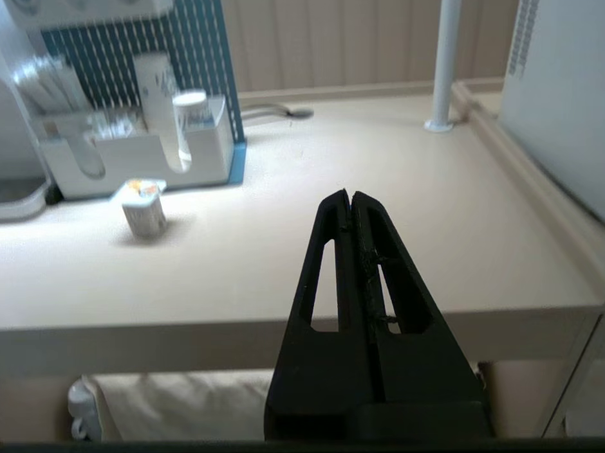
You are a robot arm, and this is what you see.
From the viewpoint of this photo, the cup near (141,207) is 0.566 meters away.
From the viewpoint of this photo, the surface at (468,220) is 0.570 meters away.
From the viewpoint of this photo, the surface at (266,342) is 0.475 meters away.
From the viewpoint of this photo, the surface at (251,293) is 0.490 meters away.
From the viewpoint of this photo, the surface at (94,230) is 0.630 meters away.
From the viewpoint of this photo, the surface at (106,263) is 0.561 meters away.
